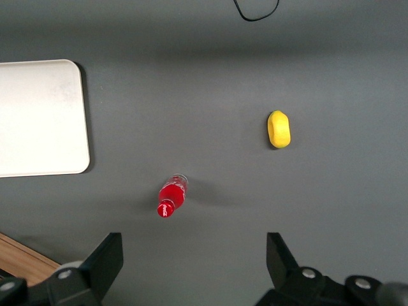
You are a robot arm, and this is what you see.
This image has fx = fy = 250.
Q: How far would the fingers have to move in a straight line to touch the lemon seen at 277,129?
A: 43.5 cm.
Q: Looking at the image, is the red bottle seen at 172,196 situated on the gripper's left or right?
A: Left.
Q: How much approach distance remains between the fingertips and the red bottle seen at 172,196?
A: 30.0 cm.
